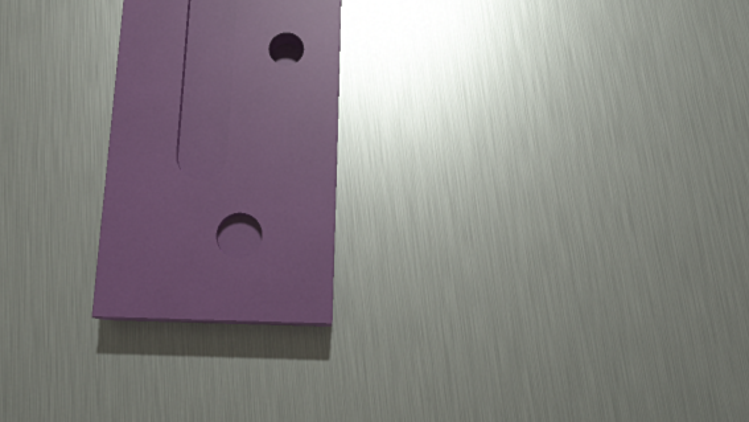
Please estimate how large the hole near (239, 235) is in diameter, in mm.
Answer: 15 mm
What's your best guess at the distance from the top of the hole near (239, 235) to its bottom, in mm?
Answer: 5 mm
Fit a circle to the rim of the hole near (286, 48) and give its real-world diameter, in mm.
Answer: 13 mm
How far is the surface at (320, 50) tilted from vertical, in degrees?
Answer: 90°
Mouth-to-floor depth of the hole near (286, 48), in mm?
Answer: 11 mm
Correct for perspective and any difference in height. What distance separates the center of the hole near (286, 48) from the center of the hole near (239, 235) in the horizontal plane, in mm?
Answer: 67 mm
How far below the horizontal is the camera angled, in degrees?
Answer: 80°
